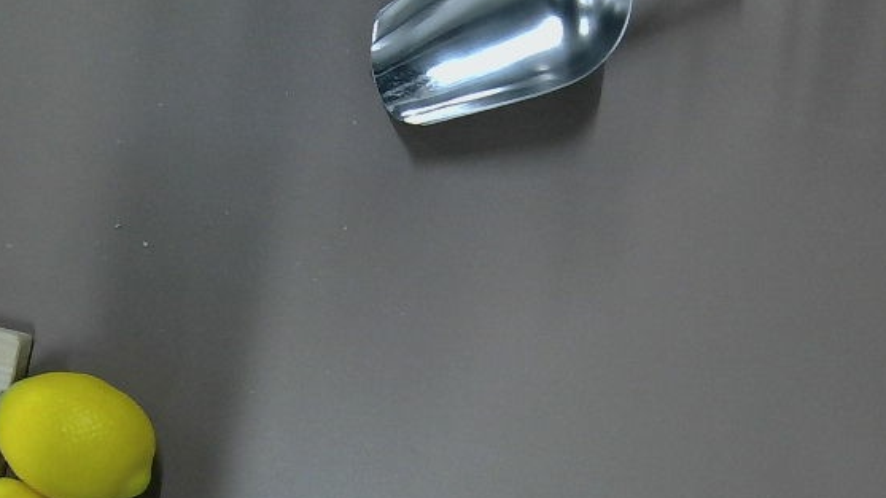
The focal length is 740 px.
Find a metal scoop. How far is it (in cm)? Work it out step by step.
Pixel: (484, 35)
Edge pixels: (373, 42), (619, 42)
Span in pixels = 619 - 373 = 246 px
Actual span: about 13.8 cm
Distance = focal length * actual span / span in pixels = 740 * 13.8 / 246 = 41.5 cm
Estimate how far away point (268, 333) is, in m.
0.438
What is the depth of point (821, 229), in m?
0.446
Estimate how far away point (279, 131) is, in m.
0.439
